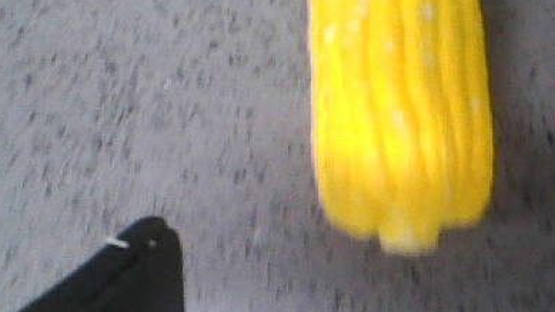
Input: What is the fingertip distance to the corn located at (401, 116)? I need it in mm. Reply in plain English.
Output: The fingertips are 64 mm from the corn.
